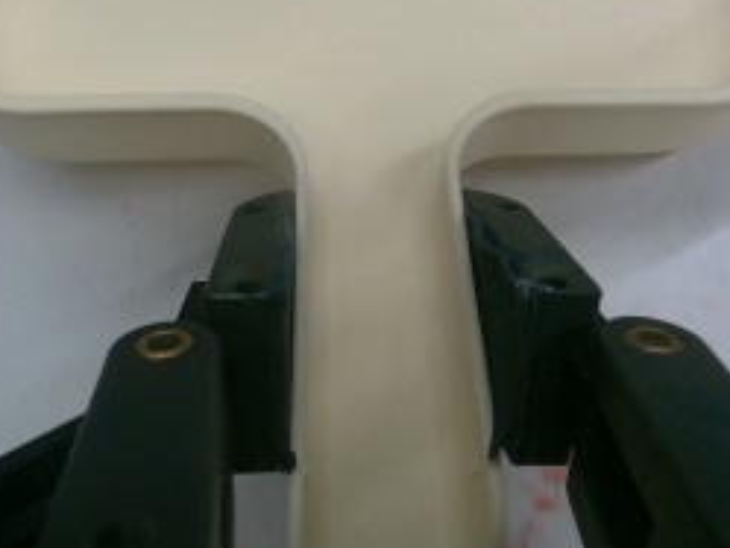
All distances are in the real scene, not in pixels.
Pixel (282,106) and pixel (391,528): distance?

~7.4 centimetres

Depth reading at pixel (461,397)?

~8.6 centimetres

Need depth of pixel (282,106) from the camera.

~11.6 centimetres

